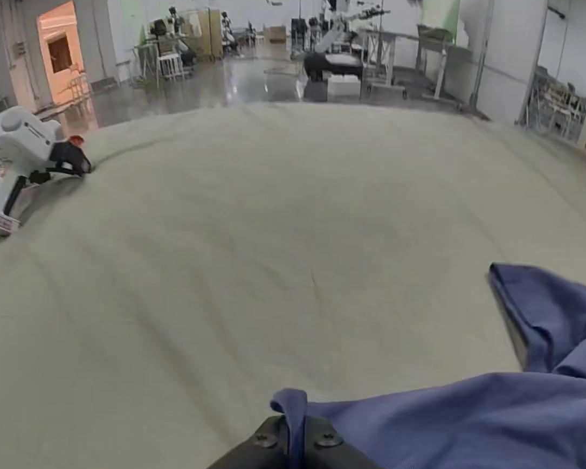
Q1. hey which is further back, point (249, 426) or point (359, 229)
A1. point (359, 229)

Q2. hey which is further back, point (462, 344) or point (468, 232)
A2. point (468, 232)

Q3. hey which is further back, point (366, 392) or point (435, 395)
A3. point (366, 392)

